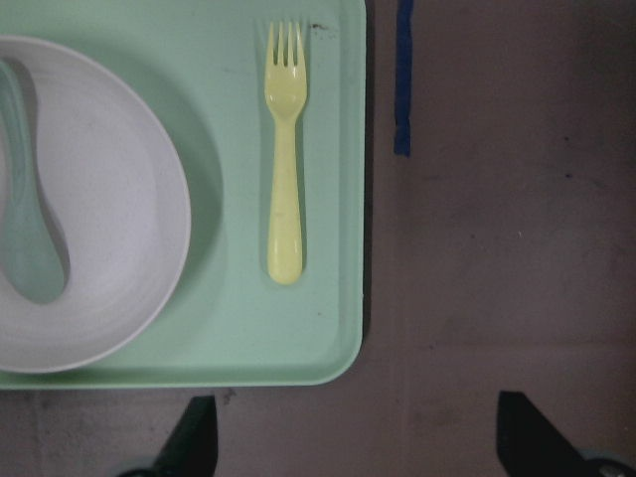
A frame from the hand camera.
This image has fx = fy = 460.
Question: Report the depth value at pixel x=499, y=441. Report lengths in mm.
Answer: 145 mm from the camera.

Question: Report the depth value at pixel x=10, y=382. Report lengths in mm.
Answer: 305 mm from the camera.

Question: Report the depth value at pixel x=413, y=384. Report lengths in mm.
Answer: 318 mm from the camera.

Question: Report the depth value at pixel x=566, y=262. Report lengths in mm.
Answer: 309 mm from the camera.

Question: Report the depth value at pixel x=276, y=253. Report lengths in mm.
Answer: 297 mm from the camera.

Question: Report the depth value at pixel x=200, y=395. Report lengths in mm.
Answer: 314 mm from the camera.

